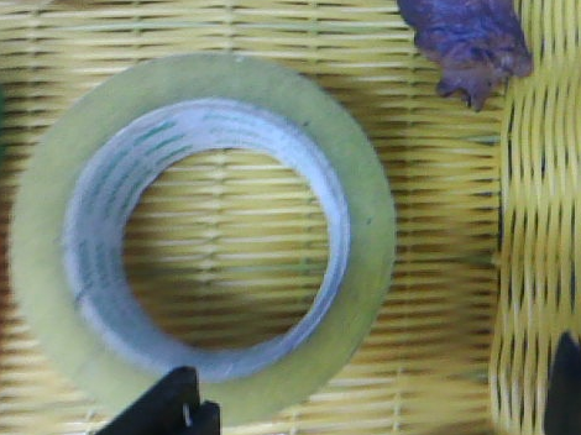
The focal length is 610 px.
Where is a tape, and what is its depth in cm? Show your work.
Position in the image: (168, 109)
Edge pixels: (14, 215), (394, 257)
Apparent size = √((394 − 14)² + (257 − 215)²) = 382 px
Physical size ≈ 10.9 cm
Depth = focal length × physical size / apparent size = 610 × 10.9 / 382 = 17.4 cm
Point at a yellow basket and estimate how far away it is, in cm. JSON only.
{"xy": [545, 205], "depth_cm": 21.9}
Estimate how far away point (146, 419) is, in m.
0.092
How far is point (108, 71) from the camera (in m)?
0.231
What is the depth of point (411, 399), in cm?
23.1
